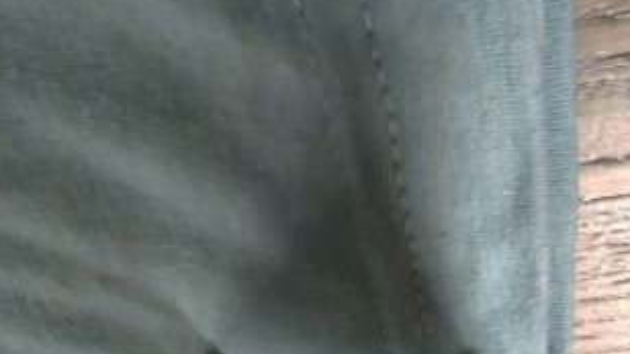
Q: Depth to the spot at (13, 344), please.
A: approximately 9.5 cm
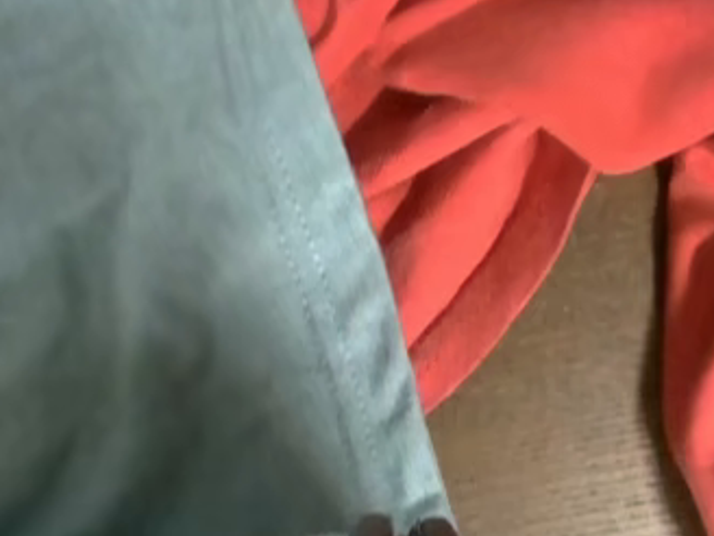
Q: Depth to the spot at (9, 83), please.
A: approximately 17.5 cm
